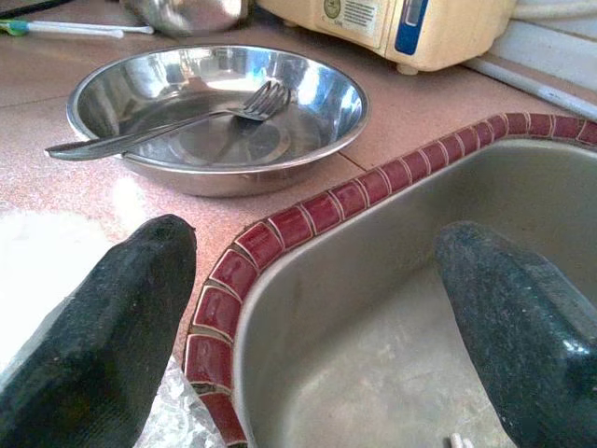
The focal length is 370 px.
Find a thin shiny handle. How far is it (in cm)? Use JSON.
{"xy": [104, 147], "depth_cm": 18.0}
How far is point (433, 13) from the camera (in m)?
0.262
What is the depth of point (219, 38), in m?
0.372
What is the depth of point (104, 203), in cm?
19.4
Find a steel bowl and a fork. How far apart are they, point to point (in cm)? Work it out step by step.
Steel bowl: pixel (225, 156), depth ≈ 23.0 cm
Fork: pixel (272, 97), depth ≈ 26.5 cm
Difference in the image plane ≈ 5.5 cm
Depth difference = 26.5 − 23.0 = 3.5 cm
Total distance = √(difference in the image plane² + depth difference²) = √(5.5² + 3.5²) = 6.5 cm
